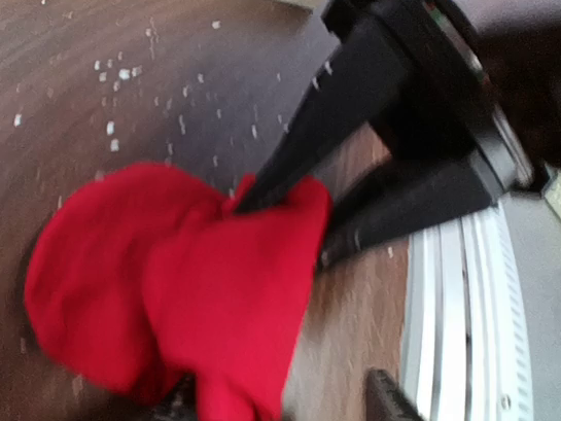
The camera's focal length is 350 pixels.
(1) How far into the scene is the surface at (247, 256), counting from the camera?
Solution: 0.094 metres
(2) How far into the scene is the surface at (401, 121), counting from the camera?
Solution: 0.129 metres
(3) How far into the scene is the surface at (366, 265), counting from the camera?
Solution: 0.167 metres
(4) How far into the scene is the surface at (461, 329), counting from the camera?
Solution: 0.178 metres
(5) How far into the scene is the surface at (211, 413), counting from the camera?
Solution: 0.069 metres
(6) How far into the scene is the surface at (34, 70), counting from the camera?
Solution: 0.127 metres
